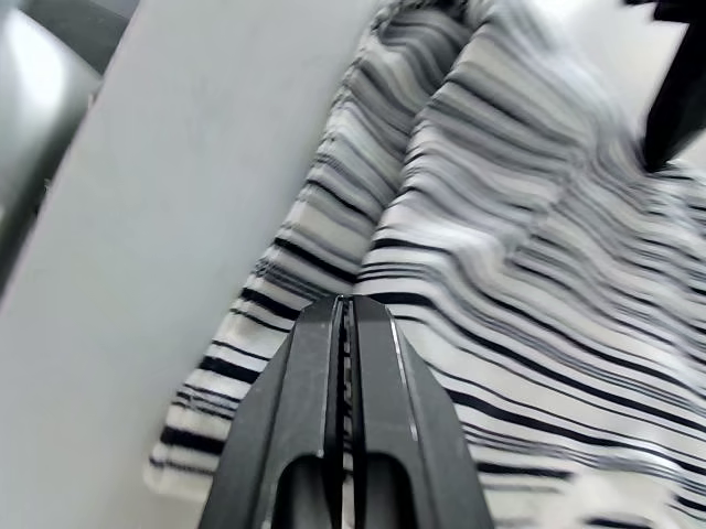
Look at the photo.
How far does the striped fabric located at (530, 254) lie from the point of view of this shot? 138 millimetres
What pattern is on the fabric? Uneven stripes
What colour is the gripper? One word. Black
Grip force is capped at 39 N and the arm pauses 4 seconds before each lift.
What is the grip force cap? 39 N
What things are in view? A striped cloth on a pale surface, dark gripper jaws, a blurry dark object at the upper right and a grey shape at the upper left.
Next: point (669, 160) or point (264, 109), which is closer to the camera? point (264, 109)
